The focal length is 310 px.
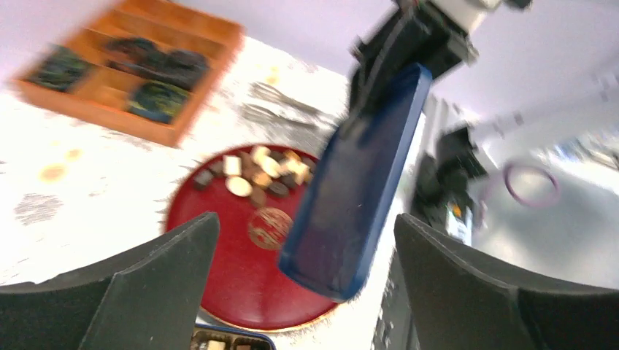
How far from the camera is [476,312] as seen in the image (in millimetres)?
77

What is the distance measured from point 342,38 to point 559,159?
1.996ft

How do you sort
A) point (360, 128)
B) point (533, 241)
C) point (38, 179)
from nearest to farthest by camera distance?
point (360, 128), point (38, 179), point (533, 241)

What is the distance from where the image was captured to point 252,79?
681 mm

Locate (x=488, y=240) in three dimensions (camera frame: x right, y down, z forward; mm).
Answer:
(324, 113, 569)

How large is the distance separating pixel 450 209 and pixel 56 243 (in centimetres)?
62.0

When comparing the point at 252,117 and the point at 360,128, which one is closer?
the point at 360,128

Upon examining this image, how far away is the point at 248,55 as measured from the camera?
0.724 metres

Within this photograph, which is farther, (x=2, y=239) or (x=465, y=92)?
(x=465, y=92)

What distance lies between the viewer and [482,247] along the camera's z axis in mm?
555

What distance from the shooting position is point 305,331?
414mm

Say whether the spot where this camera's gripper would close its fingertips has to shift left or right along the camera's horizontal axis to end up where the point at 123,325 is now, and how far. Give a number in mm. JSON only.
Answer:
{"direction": "left", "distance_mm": 43}

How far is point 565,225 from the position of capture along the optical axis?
63.7 centimetres

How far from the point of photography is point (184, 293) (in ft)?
0.359

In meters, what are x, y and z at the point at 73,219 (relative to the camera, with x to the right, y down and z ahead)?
(-0.328, 0.057, 0.428)

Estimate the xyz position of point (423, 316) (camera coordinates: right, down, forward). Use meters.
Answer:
(0.041, 0.050, 0.113)

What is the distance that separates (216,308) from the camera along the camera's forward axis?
0.400 meters

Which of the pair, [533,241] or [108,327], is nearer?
[108,327]

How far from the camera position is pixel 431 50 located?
0.263 metres

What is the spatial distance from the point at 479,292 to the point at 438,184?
481 millimetres

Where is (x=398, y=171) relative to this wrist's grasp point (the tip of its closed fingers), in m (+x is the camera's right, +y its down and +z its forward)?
(0.060, -0.023, 0.058)

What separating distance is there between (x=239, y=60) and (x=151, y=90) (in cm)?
24.8

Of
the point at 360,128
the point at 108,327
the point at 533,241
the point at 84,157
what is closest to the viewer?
the point at 108,327

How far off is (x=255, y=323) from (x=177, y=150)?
31.1cm

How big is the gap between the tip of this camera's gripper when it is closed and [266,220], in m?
0.350

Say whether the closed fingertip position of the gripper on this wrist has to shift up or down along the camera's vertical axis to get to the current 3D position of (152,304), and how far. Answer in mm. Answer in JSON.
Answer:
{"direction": "down", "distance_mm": 17}

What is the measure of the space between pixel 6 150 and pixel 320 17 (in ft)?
2.112
